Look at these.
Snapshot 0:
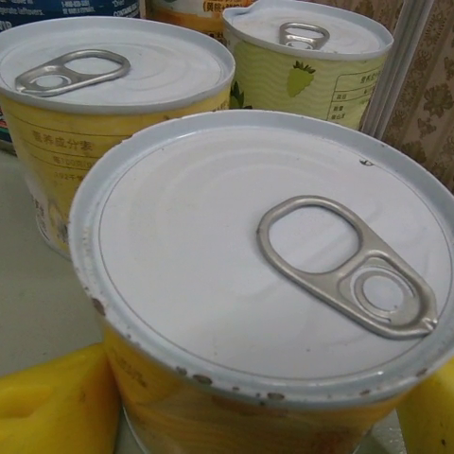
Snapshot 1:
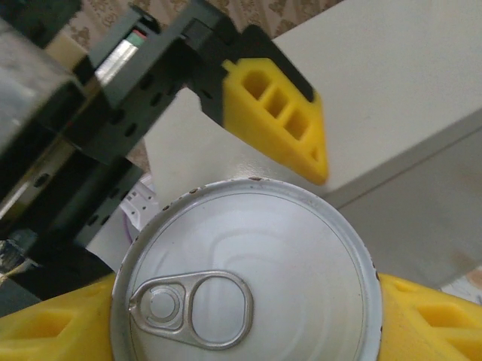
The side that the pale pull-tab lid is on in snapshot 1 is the left.
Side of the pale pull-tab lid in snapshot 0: right.
